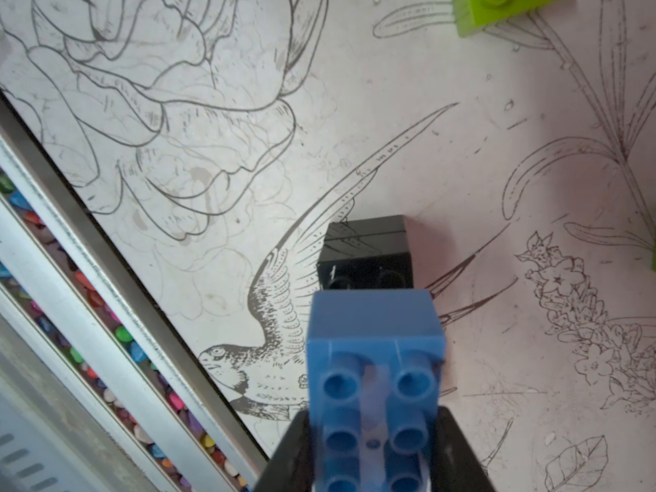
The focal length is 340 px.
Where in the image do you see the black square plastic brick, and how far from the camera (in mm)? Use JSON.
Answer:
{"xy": [366, 243], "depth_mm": 125}

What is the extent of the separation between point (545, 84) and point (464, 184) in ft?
0.150

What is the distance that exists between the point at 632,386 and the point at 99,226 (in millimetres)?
266

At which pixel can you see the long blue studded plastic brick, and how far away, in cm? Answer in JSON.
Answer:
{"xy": [375, 329], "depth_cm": 7.9}

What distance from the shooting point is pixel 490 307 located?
0.155 meters

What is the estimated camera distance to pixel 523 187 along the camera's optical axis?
5.27 inches

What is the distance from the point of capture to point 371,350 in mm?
77

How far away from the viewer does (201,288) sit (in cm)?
16.9

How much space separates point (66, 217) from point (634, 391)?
28.2cm

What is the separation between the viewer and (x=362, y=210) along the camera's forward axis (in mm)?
146

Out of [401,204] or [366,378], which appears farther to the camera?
[401,204]

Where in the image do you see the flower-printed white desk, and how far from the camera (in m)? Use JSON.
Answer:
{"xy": [552, 145], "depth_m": 0.127}

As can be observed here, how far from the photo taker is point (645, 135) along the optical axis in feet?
0.395

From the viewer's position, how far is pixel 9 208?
16.5 cm

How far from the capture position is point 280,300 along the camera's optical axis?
0.545 ft

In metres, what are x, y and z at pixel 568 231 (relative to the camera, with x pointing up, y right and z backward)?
(0.006, 0.105, -0.138)

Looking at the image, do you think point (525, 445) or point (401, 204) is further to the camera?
point (525, 445)

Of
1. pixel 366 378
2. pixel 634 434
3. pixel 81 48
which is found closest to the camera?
pixel 366 378

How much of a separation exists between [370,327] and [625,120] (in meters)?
0.130

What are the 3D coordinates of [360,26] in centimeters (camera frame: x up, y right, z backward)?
(7.5, 1.2, -12.2)
